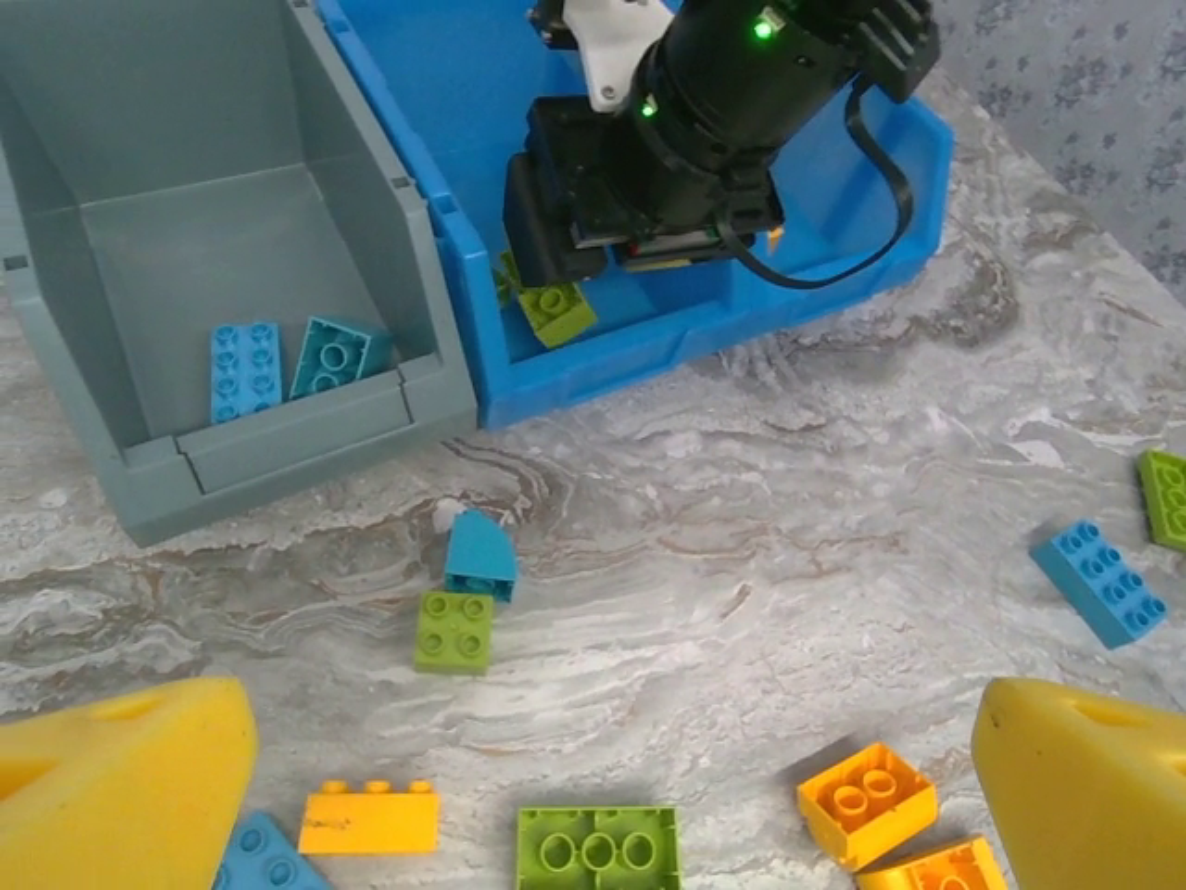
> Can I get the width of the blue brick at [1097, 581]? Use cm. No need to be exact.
It measures about 4 cm.
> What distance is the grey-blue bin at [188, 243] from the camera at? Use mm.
Maybe 411 mm.
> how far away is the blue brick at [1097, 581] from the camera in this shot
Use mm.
Looks like 389 mm.
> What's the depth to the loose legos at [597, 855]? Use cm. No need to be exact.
Depth: 28 cm.
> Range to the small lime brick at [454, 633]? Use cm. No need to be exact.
Roughly 31 cm from the viewpoint.
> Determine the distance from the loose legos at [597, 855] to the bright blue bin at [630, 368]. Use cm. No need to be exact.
That's roughly 22 cm.
